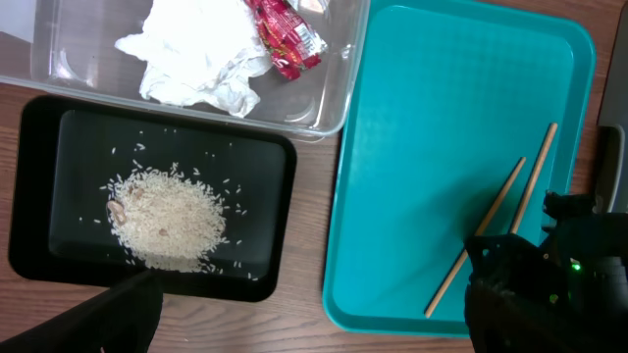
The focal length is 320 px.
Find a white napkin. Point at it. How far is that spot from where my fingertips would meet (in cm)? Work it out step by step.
Where the fingertips would meet: at (312, 290), depth ~ 9.5 cm
White napkin: at (199, 45), depth ~ 33.0 cm
Ahead = object depth - fingertip depth = 33.0 - 9.5 = 23.5 cm
Right of the fingertips ~ -12.0 cm
Down from the fingertips ~ -17.1 cm
Distance = sqrt(ahead**2 + right**2 + down**2) = sqrt(23.5**2 + (-12.0)**2 + (-17.1)**2) = 31.4 cm
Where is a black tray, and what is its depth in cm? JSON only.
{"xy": [66, 249], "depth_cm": 36.0}
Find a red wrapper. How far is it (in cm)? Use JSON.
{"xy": [295, 44], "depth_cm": 34.0}
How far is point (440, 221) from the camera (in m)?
0.41
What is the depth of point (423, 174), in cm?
39.9
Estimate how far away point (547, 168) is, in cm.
41.7
